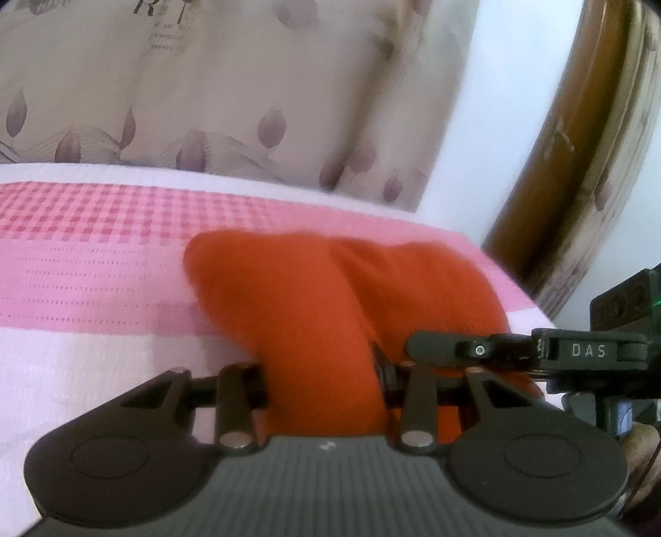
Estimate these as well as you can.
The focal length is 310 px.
Where along the depth axis is pixel column 500, row 191, counting from the camera (centimeters)? Say it as you would aloud.
Eighty-five centimetres.
Give an estimate of the distance between the beige leaf-print curtain seen at column 207, row 91 and pixel column 500, row 191. Use centimeters. Say it as you would aloud.
Eighty-six centimetres.
How far is pixel column 398, row 195 away from the pink checked bedspread seen at column 90, row 256 (centimeters)? Say it as you would aloud.
Sixty-four centimetres.
